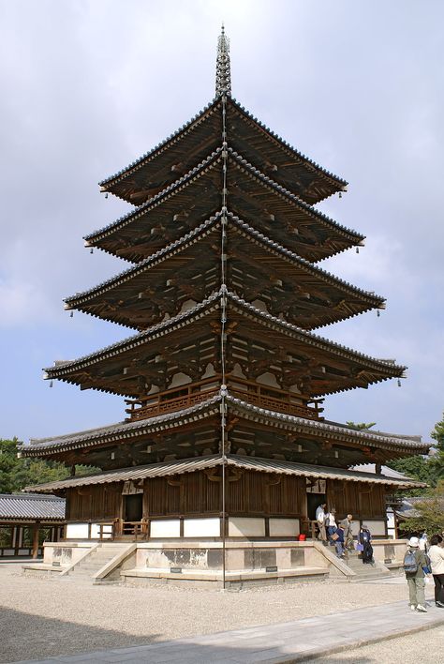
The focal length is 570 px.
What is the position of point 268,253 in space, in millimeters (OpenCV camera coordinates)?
(1833, -3091, 22625)

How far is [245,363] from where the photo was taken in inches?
875

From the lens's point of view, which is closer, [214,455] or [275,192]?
[214,455]

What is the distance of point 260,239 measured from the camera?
855 inches

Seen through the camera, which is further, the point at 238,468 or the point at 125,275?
the point at 125,275

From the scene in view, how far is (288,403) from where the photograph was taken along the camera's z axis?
23.1 m

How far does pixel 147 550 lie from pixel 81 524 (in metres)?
5.90

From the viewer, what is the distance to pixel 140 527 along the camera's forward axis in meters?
23.3

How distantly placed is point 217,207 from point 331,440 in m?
11.0

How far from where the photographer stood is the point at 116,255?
29.0m

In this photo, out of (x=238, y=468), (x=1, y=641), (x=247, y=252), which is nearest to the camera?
(x=1, y=641)

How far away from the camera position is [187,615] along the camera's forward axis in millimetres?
11859

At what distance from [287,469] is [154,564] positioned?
18.2 ft

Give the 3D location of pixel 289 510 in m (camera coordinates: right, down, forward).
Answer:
(2.47, 6.50, 20.84)

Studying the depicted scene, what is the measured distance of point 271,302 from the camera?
24969 millimetres

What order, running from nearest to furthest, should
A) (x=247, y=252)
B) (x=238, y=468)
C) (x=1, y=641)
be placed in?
(x=1, y=641), (x=238, y=468), (x=247, y=252)

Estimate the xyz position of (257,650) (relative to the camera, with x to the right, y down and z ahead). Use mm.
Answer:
(494, 4475, 8055)

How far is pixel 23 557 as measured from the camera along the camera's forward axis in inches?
1535

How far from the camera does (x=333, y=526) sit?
821 inches

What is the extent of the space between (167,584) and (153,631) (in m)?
8.42

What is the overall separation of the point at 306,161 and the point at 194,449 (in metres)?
15.4

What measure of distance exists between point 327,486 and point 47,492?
12.9m

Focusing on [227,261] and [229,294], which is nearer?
[229,294]
